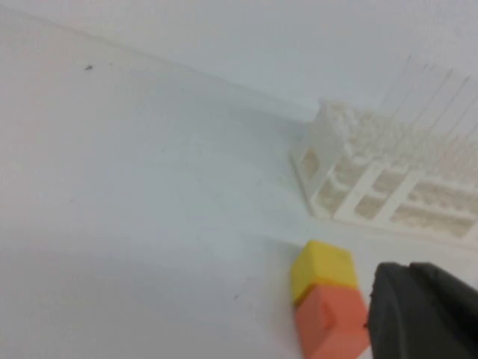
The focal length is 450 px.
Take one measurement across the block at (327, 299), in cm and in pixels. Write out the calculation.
Actual size ~ 5.1 cm
Edges: (292, 304), (361, 296)
Size in pixels = sqrt((361 - 292)**2 + (304 - 296)**2) = 69 px
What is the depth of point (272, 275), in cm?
35.7
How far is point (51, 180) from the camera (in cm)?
35.9
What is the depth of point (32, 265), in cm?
28.8
